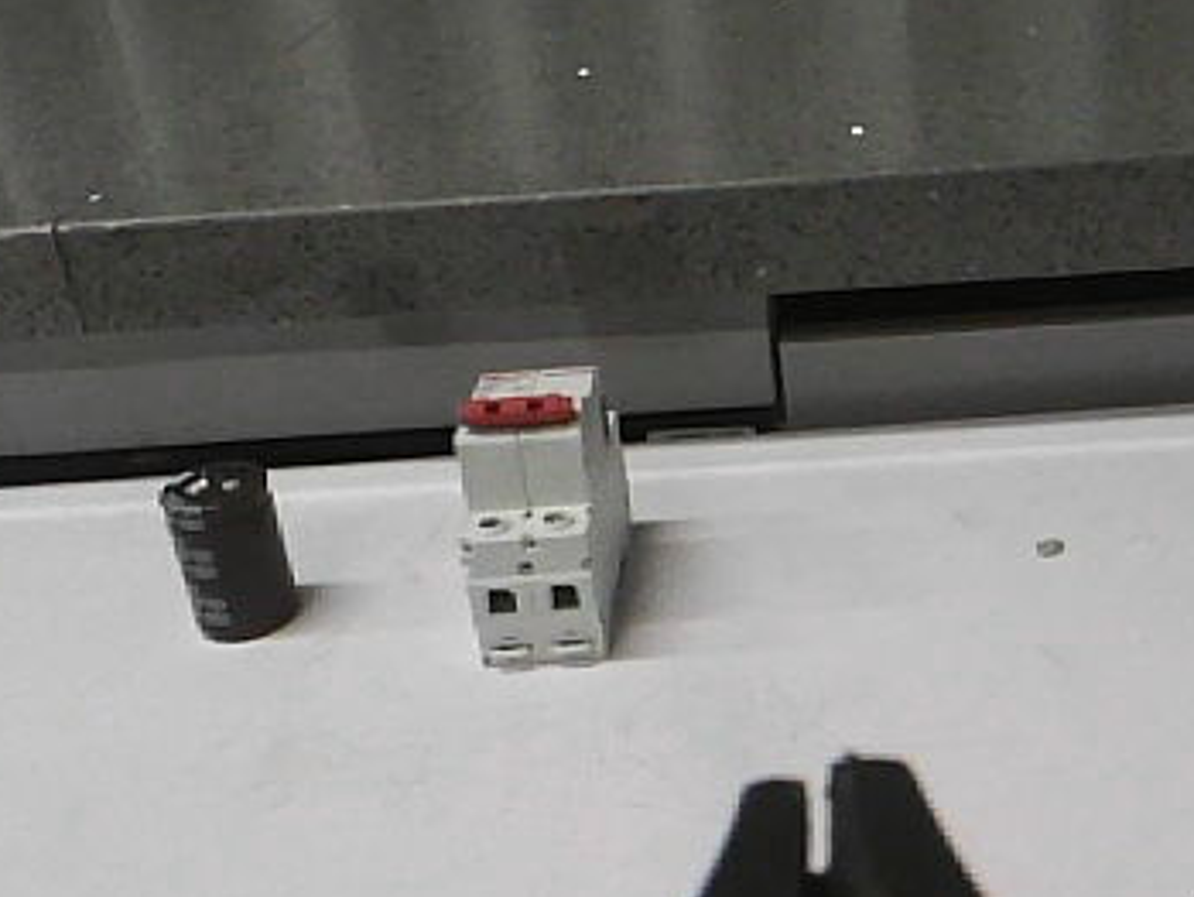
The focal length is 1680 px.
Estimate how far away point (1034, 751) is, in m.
0.42
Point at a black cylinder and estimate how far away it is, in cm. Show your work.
Pixel: (220, 511)
Opposite edges: (206, 468), (257, 635)
Apparent size = √((257 - 206)² + (635 - 468)²) = 175 px
True size ≈ 5.1 cm
Depth = focal length · true size / apparent size = 1680 · 5.1 / 175 = 49.0 cm
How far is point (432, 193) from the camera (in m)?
0.55
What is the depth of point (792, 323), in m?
0.59
